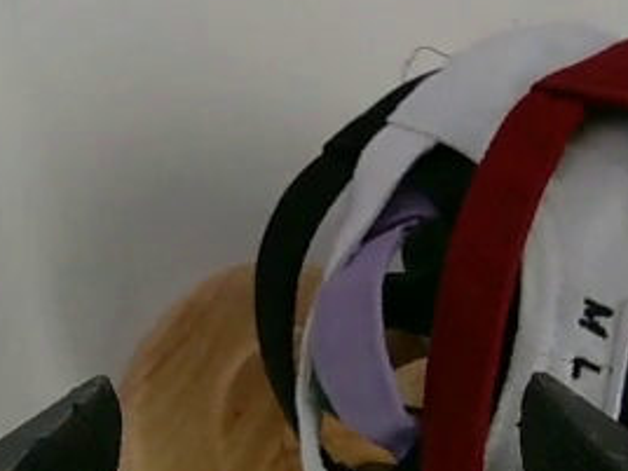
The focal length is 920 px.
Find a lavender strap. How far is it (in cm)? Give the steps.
Location: (350, 350)
Edges: (359, 431), (377, 218)
Span in the image = √((377 − 359)² + (431 − 218)²) = 214 px
Actual span ≈ 5.1 cm
Depth = focal length × actual span / span in the image = 920 × 5.1 / 214 = 21.9 cm
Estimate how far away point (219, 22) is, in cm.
43.8
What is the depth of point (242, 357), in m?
0.375
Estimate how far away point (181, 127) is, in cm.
40.9
